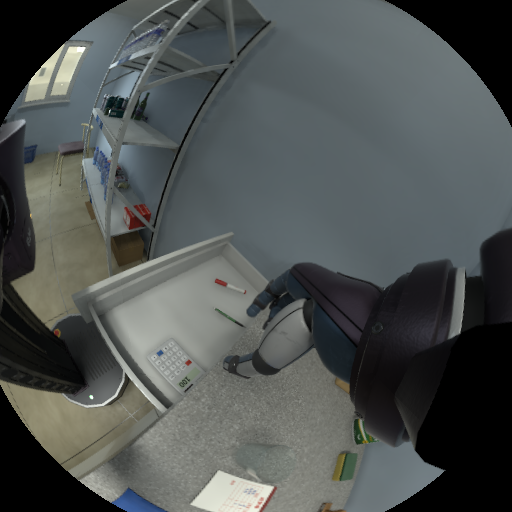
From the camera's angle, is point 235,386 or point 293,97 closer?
point 235,386

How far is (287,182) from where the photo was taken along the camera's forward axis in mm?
650

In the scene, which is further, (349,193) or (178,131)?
(178,131)

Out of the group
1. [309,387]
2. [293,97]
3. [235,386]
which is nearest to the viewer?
[235,386]

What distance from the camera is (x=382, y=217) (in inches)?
20.14

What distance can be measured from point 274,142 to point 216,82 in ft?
1.714

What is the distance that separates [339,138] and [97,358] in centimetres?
146.1

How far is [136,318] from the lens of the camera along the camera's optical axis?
387mm

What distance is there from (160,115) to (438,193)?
171.2 cm

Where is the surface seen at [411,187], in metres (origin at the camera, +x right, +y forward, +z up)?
(0.572, 0.415, 0.252)

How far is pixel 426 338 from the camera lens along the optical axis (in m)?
0.019

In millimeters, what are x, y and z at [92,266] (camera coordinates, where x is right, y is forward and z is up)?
(-1323, 950, -85)

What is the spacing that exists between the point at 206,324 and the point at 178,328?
3.76 inches

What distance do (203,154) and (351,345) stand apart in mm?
996

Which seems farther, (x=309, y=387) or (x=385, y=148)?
(x=385, y=148)

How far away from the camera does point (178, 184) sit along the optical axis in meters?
0.944

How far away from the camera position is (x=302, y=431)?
9.81 inches

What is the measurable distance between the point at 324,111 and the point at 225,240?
69.3 centimetres

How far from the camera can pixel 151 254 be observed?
1.268 m

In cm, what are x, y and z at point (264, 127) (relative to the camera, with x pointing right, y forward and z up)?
(3.7, 60.7, 56.0)

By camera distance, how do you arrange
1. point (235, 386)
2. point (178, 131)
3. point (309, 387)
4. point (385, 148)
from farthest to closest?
1. point (178, 131)
2. point (385, 148)
3. point (309, 387)
4. point (235, 386)

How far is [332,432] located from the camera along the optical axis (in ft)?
0.863

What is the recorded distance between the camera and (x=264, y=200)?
72.2cm
